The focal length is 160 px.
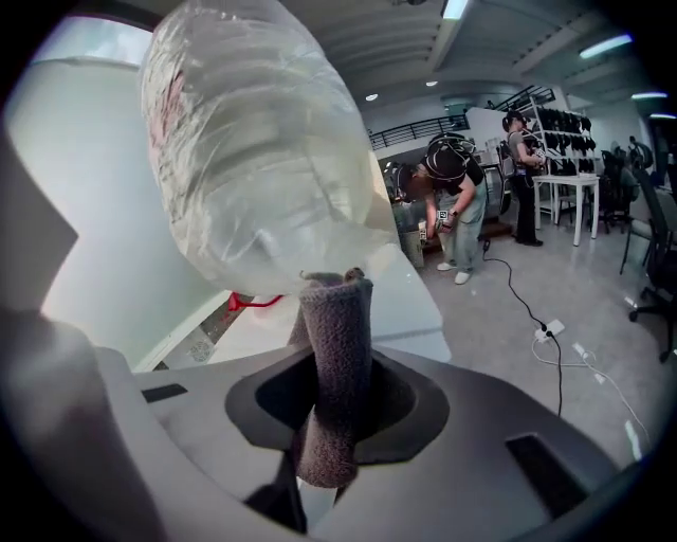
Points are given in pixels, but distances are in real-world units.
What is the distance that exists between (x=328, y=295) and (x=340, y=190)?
8.9 centimetres

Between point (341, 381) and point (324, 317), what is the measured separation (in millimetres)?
38

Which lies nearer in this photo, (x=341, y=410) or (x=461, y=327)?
(x=341, y=410)

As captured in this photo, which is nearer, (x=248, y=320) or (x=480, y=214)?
(x=248, y=320)

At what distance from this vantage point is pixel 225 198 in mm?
95

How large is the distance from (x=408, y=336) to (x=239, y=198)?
0.576 ft

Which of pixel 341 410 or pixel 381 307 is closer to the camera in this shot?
pixel 341 410

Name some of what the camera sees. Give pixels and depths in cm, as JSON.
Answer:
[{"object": "cloth", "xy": [336, 350], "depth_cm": 7.2}, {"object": "bottle", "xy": [255, 158], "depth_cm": 9.0}]

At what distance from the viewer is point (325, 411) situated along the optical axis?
7.6cm

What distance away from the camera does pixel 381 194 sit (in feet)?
4.342

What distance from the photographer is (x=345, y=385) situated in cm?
7.3

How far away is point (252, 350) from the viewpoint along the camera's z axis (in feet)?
0.503

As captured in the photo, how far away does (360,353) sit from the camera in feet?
0.242

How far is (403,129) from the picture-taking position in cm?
390.9

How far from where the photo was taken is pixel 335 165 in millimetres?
108

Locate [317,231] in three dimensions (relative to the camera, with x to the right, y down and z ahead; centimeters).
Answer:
(-1.8, -3.1, 13.3)

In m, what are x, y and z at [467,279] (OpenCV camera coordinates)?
(1.242, 0.115, 1.312)
